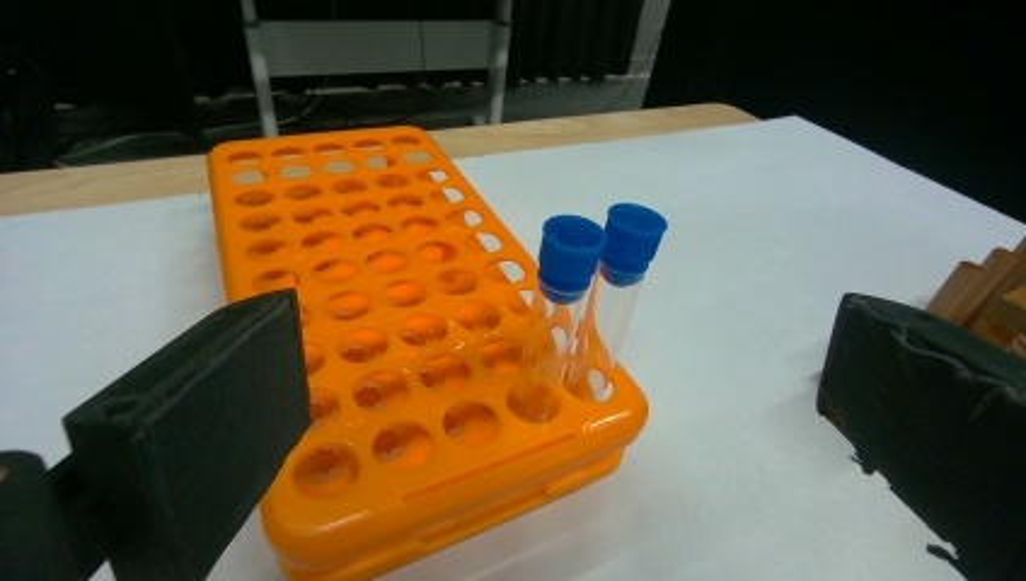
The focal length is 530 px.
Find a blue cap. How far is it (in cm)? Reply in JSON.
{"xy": [572, 236], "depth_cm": 13.6}
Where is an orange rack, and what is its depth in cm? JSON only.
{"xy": [354, 219], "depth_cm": 24.7}
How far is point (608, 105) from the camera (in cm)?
234.1
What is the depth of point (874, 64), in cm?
94.2
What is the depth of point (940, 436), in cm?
6.6
